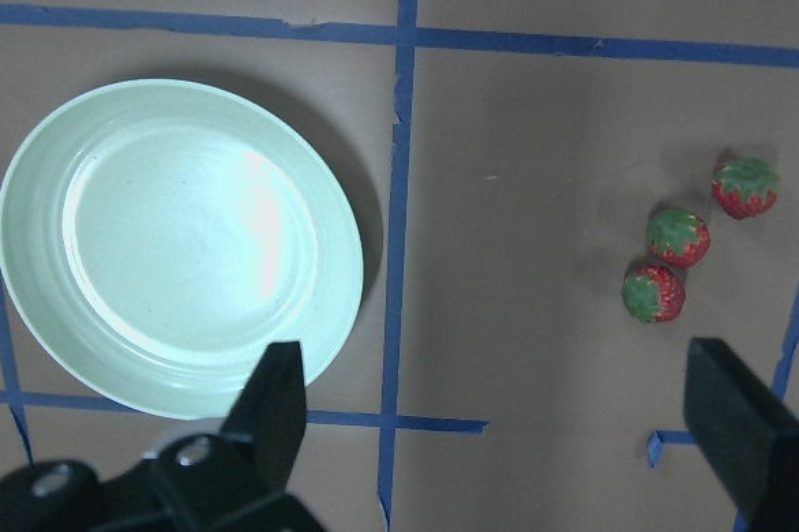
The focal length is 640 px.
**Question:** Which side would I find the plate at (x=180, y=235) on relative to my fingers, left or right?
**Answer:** Left

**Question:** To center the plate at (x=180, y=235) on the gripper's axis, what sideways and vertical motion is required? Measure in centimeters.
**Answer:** Left 16.6 cm, then down 2.1 cm

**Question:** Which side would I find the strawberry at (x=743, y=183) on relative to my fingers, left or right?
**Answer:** Right

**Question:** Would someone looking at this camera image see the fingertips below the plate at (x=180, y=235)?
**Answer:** Yes

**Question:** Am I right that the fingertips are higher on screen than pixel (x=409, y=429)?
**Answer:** Yes

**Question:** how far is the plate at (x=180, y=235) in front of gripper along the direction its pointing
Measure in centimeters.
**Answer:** 19.5 cm

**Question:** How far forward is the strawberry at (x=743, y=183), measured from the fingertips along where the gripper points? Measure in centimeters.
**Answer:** 17.4 cm

